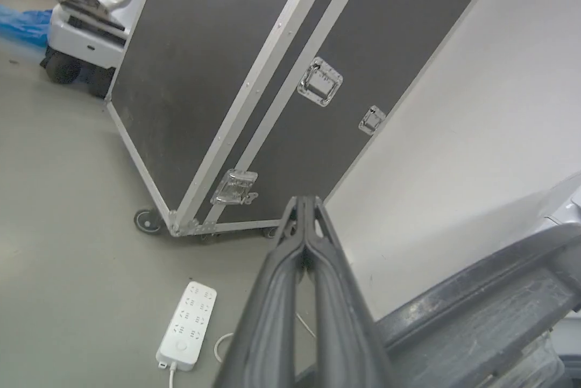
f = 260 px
For the white power strip to come late in a sideways sweep across the picture, which side should the sweep start on, right or left?
right
Cropping away the half of the image without the white power strip, which half would be kept, left or right?
left
